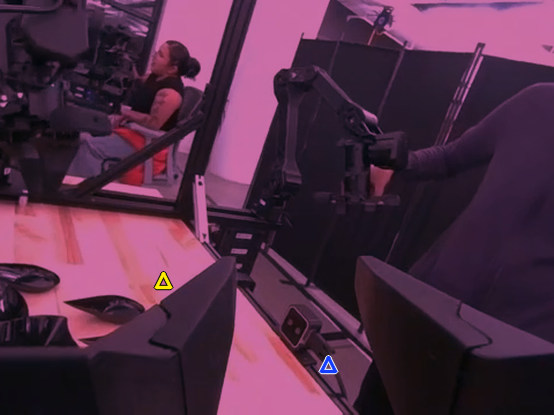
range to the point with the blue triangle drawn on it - 47.5 centimeters.
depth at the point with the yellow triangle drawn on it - 57.6 centimeters.
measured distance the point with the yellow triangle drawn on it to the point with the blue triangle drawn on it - 27.7 centimeters.
